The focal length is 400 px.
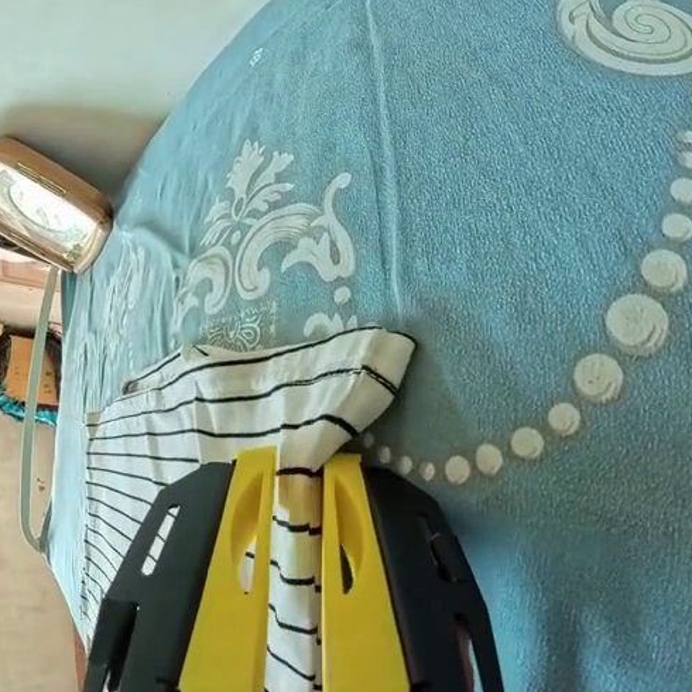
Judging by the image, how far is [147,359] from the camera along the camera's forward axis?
0.565 metres

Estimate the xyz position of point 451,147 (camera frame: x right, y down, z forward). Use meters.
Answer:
(0.068, -0.130, 0.245)

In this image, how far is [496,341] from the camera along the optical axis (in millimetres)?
193

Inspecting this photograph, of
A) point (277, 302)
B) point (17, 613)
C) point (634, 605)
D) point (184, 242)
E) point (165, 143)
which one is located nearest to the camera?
point (634, 605)

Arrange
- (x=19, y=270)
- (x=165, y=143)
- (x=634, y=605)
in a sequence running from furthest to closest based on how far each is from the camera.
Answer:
1. (x=19, y=270)
2. (x=165, y=143)
3. (x=634, y=605)

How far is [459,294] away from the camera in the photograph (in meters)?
0.216

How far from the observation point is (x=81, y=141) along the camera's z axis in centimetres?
87.4

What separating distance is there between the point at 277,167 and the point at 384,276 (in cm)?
21.3

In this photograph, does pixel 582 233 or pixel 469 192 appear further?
pixel 469 192

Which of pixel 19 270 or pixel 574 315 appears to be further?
pixel 19 270

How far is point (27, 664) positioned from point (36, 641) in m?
0.328

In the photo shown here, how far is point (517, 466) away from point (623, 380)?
6.0 centimetres

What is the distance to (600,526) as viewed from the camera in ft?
0.432

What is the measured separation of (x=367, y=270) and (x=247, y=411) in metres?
0.145

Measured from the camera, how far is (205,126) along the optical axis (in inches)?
23.15

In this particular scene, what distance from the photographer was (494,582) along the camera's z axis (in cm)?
15.2

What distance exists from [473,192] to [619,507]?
180mm

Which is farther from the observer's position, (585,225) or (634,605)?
(585,225)

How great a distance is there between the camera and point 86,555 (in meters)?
0.675

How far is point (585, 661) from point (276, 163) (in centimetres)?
45.6

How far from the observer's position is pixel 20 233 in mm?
1137

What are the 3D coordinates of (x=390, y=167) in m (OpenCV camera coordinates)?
(0.033, -0.129, 0.279)

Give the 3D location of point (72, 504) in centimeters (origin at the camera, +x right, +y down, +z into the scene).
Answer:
(-77.9, 40.8, 88.3)
